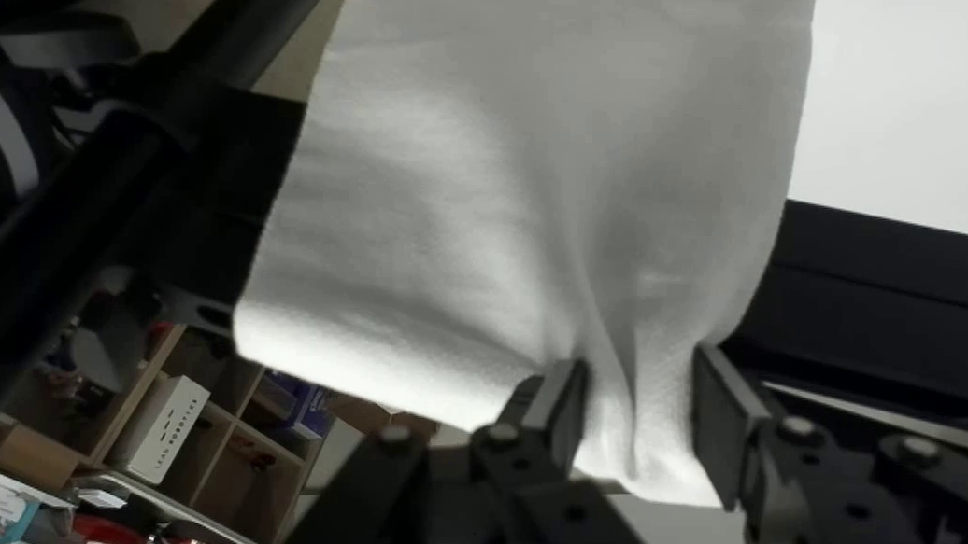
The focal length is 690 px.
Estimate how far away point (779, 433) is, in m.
0.132
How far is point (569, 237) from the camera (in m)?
0.169
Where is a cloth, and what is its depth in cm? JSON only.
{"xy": [504, 168], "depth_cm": 17.8}
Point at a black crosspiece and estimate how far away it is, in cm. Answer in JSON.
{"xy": [932, 299], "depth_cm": 17.2}
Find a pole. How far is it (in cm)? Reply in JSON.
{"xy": [63, 202], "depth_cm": 19.6}
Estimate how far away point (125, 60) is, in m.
0.226
